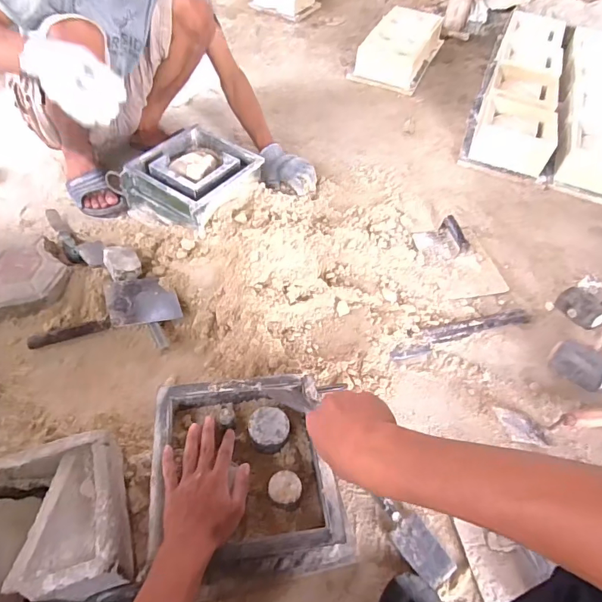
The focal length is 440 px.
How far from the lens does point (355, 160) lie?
1.233 m

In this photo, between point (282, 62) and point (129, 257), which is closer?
point (129, 257)

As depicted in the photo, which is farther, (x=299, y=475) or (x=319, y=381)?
(x=319, y=381)

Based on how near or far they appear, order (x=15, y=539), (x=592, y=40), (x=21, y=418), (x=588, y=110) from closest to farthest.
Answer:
(x=15, y=539), (x=21, y=418), (x=588, y=110), (x=592, y=40)

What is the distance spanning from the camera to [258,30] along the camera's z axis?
65.31 inches

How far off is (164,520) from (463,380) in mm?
581

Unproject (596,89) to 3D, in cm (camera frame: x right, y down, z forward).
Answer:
(89.3, -63.8, 134.6)

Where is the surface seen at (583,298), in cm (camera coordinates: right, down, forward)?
(58.4, -0.5, 91.8)

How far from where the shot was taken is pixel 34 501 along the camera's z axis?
618 millimetres

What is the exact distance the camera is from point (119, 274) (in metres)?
0.885

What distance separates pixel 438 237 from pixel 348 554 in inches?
28.74

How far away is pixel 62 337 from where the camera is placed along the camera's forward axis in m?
0.815

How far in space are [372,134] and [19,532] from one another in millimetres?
1267

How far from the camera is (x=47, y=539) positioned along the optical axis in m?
0.561

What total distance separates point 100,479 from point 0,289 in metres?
0.483

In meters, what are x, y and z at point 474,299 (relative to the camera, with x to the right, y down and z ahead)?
(0.385, -0.003, 0.983)

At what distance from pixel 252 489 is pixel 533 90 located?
4.543 ft

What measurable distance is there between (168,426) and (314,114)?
111.8 cm

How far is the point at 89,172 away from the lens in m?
1.058

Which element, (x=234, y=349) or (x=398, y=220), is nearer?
(x=234, y=349)

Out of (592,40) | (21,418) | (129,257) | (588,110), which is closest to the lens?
(21,418)

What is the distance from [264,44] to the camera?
5.346 ft

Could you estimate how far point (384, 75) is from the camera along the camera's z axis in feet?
4.868
